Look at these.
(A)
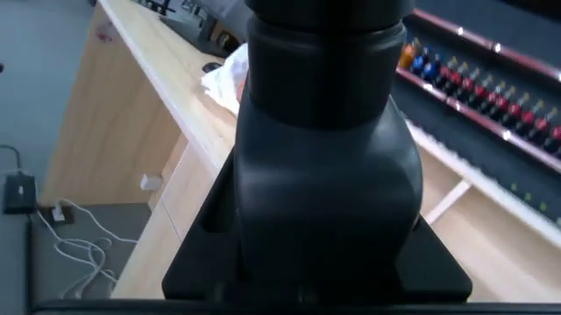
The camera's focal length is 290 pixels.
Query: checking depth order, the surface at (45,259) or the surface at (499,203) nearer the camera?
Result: the surface at (499,203)
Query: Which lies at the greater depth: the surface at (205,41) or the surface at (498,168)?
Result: the surface at (498,168)
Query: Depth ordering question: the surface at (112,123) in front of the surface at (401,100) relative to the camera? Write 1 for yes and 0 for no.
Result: 1
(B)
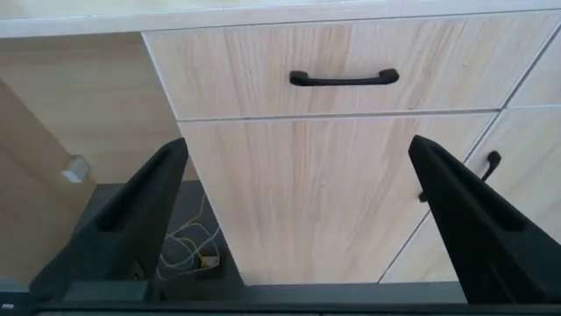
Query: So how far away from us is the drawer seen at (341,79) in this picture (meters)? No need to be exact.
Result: 0.3 meters
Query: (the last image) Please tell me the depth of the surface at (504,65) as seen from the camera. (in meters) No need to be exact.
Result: 0.4 meters
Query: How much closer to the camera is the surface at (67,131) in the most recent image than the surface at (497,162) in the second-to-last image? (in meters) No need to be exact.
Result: 0.8 meters
